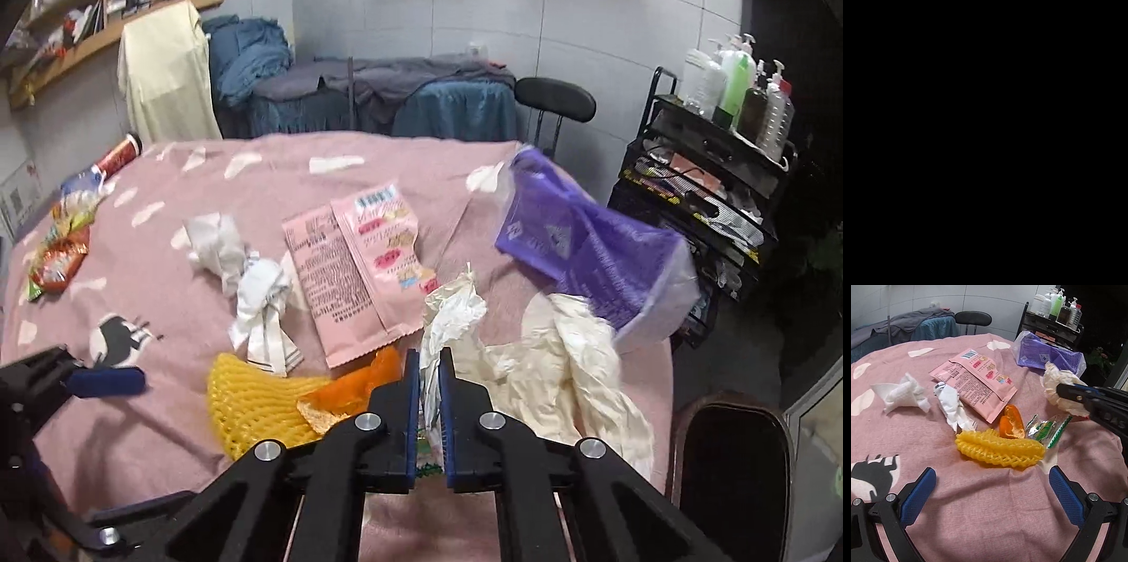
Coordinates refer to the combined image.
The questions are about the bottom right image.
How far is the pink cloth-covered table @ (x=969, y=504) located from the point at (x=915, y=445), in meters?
It's about 0.092 meters.
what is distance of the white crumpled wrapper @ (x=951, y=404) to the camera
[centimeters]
17.6 centimeters from the camera.
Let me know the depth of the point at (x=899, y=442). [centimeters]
The depth is 14.6 centimeters.
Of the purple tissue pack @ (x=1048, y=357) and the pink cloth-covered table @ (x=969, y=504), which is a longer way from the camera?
The purple tissue pack is further away.
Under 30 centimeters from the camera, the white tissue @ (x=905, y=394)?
Yes
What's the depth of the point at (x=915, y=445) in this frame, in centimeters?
Maybe 15.0 centimeters.
